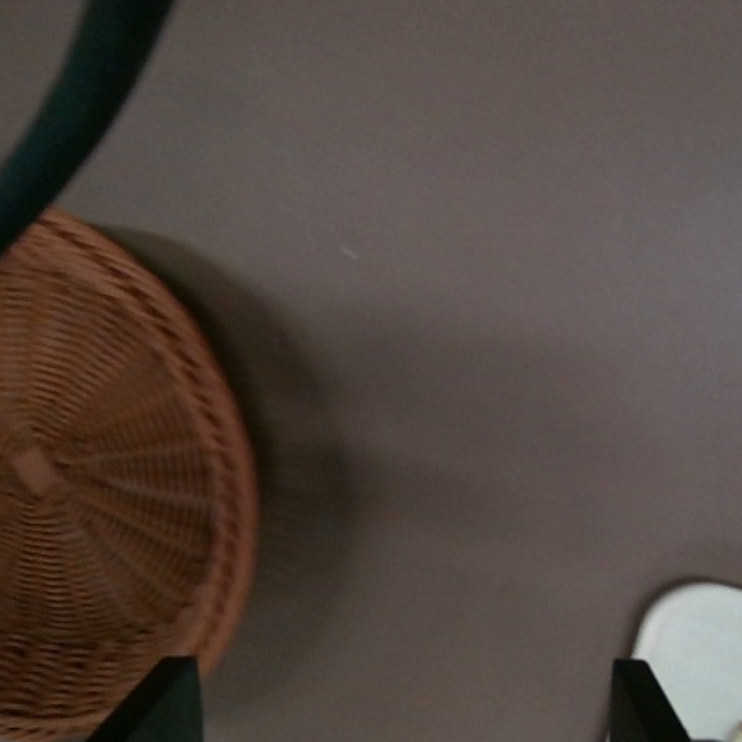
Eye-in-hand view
> Lining up with the basket at pixel (44, 468) — what's the left/right and up/down move for the gripper (centimeters)?
left by 22.1 cm, up by 0.0 cm
> Robot self-check: advance 15 cm in gripper direction; still short of the basket at pixel (44, 468)? Yes or no?
yes
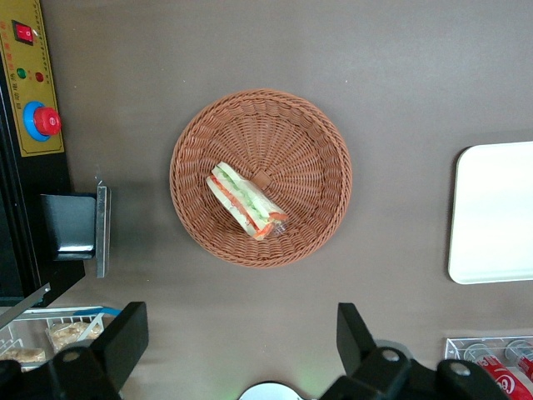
> Lining up with the basket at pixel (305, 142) — what's the left/right and up/down move for the gripper (centimeters)?
right by 7.6 cm, up by 9.2 cm
> Robot self-check: advance 80 cm in gripper direction; still short of the sandwich? Yes or no?
no
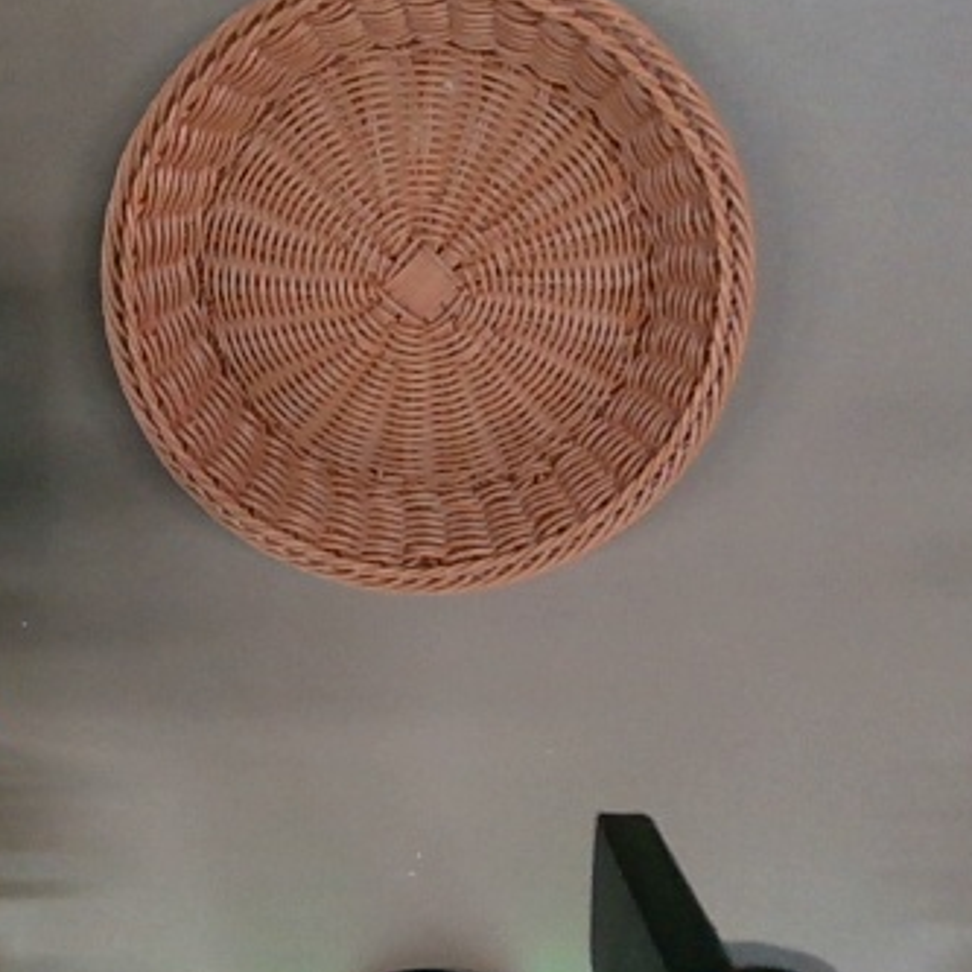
> Lining up with the whole empty basket at pixel (433, 267) — what's the left/right and up/down move for the gripper (centimeters)?
right by 5.2 cm, up by 8.5 cm
> Robot self-check: advance 91 cm in gripper direction; still short of the whole empty basket at pixel (433, 267)? Yes or no?
no
